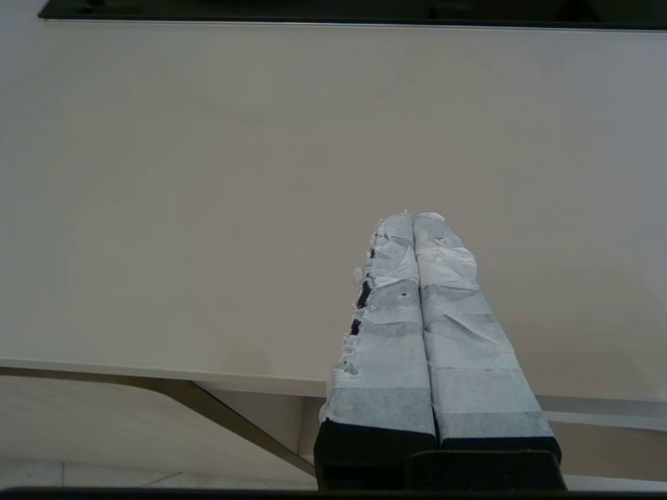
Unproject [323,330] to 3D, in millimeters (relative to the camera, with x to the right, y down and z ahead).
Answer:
(-4, 39, 220)

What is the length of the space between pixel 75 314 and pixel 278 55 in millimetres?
224

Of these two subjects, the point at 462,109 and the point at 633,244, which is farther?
the point at 462,109

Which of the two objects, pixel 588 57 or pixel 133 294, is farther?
pixel 588 57

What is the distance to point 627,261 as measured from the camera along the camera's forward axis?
0.225 meters

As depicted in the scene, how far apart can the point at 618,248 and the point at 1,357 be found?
1.032 feet

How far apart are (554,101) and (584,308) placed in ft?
0.508

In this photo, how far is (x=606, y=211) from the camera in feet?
0.799

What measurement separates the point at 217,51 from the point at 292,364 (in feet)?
0.829

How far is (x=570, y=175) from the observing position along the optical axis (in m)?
0.260

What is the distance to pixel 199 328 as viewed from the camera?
22.6cm

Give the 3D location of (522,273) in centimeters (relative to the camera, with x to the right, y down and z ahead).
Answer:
(9.8, 1.2, 22.7)

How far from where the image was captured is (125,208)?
27.2 centimetres

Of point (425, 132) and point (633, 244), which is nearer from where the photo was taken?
point (633, 244)

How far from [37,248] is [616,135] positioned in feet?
1.148

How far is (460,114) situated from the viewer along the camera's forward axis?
294mm

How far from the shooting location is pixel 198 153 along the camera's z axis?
29.2 centimetres

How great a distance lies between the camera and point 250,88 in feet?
1.060

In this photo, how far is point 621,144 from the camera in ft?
0.885

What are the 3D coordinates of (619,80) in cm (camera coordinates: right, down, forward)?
(20.1, -12.0, 30.0)

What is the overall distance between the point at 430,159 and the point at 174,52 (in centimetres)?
21.5
